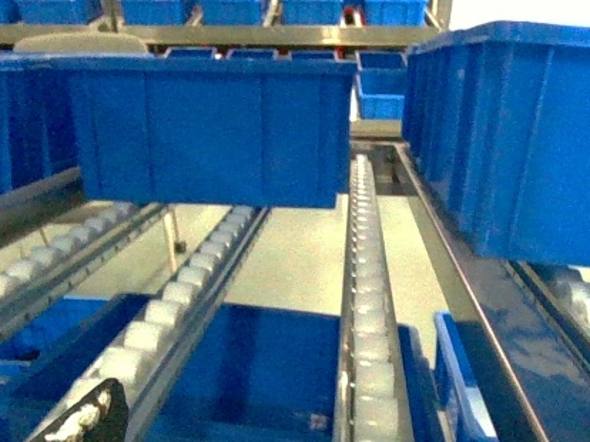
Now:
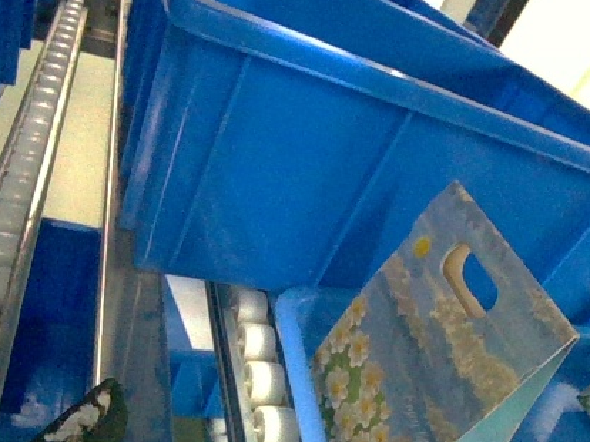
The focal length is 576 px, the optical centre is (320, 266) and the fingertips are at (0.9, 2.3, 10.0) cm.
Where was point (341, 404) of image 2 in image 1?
out of view
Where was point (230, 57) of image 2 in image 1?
[536, 56]
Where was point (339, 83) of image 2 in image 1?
out of view
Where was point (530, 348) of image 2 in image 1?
out of view
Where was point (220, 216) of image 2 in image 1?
[546, 192]
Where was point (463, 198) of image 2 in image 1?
out of view
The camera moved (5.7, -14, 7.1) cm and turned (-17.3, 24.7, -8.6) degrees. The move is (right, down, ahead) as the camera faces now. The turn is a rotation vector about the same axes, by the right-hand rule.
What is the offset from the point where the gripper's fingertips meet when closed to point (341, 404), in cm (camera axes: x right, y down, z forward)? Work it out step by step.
Same point in image 1: out of view, so can't triangulate
Depth by eye: about 33.2 cm
Right of the camera = (x - centre x) * depth / focal length = (341 - 320) * 33.2 / 576 = 1.2 cm
Down from the camera = (y - centre y) * depth / focal length = (404 - 266) * 33.2 / 576 = 8.0 cm
Offset = (right, down, depth) - fingertips = (1.2, 8.0, 33.2) - (0.9, 2.3, 10.0) = (0.3, 5.7, 23.2) cm
Would closing now pinch that exact spot? no
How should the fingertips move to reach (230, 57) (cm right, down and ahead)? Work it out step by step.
Same point in image 1: (536, 56)
Lens distortion: small
With the camera's turn undone = (536, 56) rotated by (17.3, -24.7, 8.6) degrees = (335, -125)
Shift in y = -125 - 57 = -182 px
Pixels from centre = -125 - 266 = -391 px
Depth = (focal length * move down - pixels from centre * move ahead) / shift = (576 * (-14) - (-391) * 7.1) / (-182) = (-8064 - (-2776.1)) / (-182) = -5287.9 / (-182) = 29.1 cm
Right of the camera = (x - centre x) * depth / focal length = (230 - 320) * 29.1 / 576 = -4.5 cm
Down from the camera = (y - centre y) * depth / focal length = (57 - 266) * 29.1 / 576 = -10.6 cm
Offset = (right, down, depth) - fingertips = (-4.5, -10.6, 29.1) - (0.9, 2.3, 10.0) = (-5.4, -12.9, 19.1) cm
Would closing now pinch that exact spot? no
